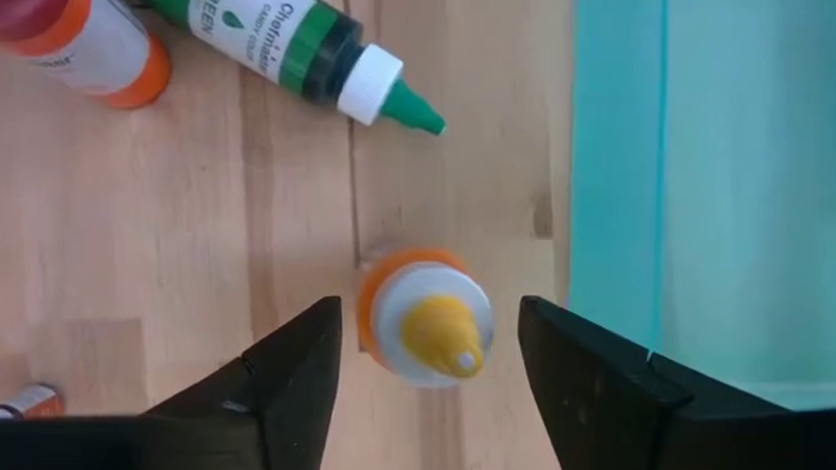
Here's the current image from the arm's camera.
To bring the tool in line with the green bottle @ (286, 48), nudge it left.
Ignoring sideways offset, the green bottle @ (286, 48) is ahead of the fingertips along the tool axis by 7.4 centimeters.
